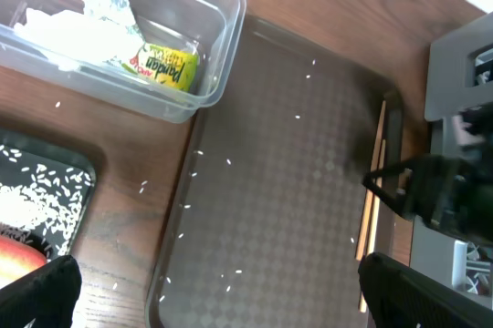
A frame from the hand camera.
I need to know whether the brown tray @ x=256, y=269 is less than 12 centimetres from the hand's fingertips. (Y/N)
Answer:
N.
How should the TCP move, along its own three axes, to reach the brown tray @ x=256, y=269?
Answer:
Right: 4.1 centimetres, down: 18.9 centimetres, forward: 18.5 centimetres.
